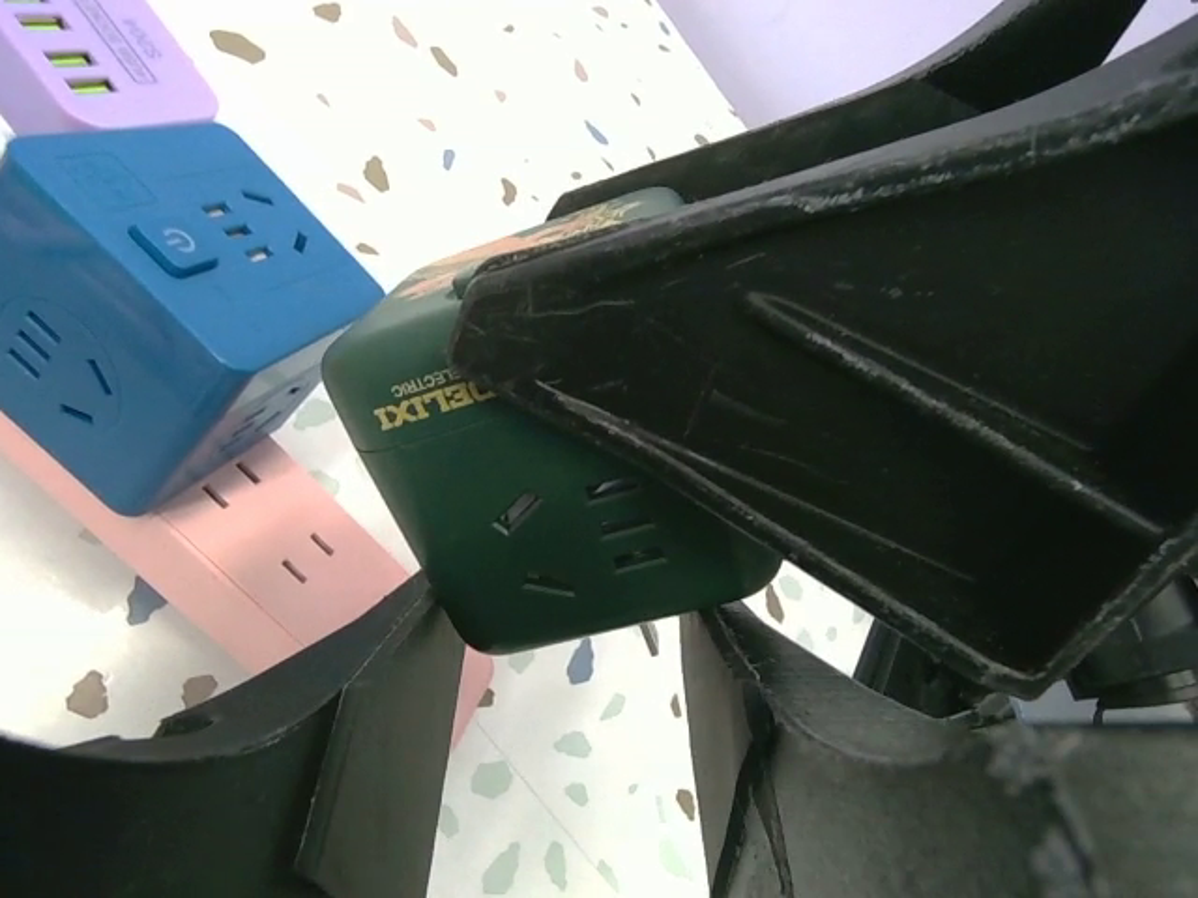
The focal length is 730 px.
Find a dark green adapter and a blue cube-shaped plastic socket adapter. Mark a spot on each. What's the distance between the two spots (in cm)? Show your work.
Dark green adapter: pixel (543, 537), depth ≈ 10.7 cm
Blue cube-shaped plastic socket adapter: pixel (176, 294), depth ≈ 14.5 cm
Offset across the image ≈ 8.9 cm
Depth offset = 14.5 - 10.7 = 3.8 cm
Distance = √(offset across the image² + depth offset²) = √(8.9² + 3.8²) = 9.7 cm
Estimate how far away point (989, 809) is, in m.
0.037
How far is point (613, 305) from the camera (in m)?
0.083
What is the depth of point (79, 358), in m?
0.151
